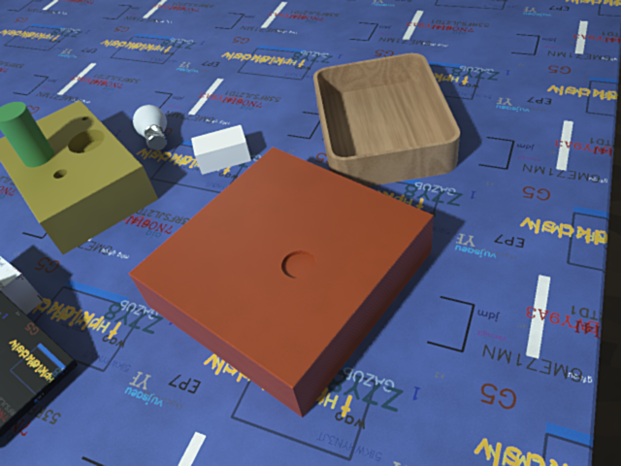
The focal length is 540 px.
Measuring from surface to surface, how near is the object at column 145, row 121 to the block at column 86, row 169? 2.1cm
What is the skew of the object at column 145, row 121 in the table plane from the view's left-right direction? 69 degrees
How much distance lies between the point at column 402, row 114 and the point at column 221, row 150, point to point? 16.0cm
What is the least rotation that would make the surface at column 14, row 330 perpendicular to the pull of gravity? 26 degrees
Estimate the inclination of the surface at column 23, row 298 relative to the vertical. 0 degrees
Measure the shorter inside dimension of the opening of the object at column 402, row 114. 9.4cm
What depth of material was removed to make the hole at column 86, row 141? 1.2cm
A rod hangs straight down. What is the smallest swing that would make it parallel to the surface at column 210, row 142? 90 degrees
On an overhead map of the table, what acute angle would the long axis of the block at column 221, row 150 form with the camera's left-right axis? 15 degrees
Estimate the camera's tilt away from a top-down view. 42 degrees
